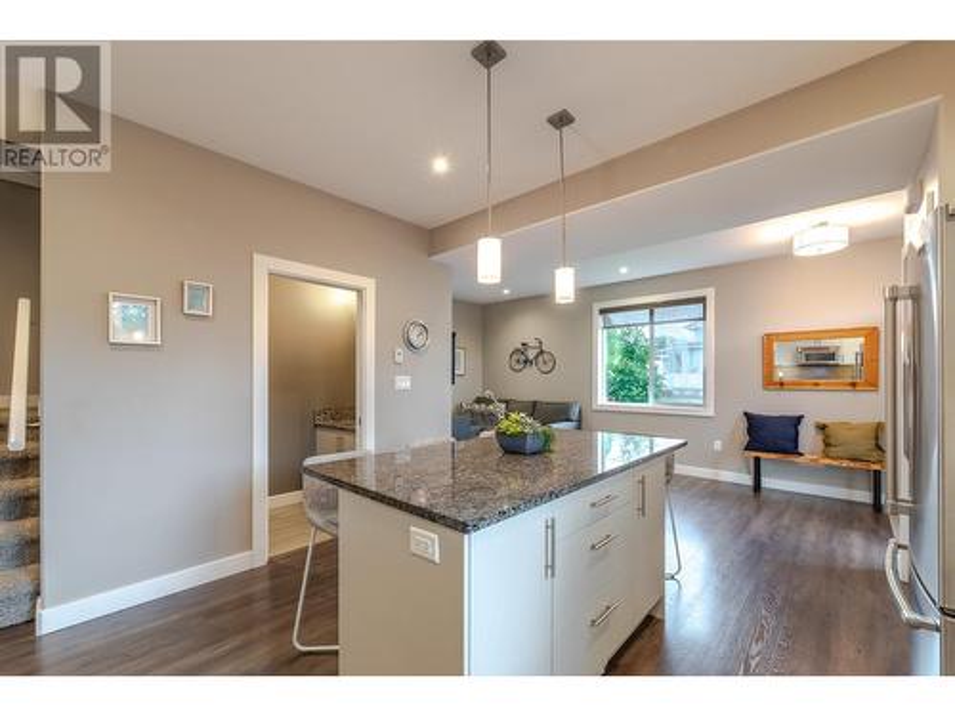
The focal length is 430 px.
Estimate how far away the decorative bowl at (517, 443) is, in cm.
211.1
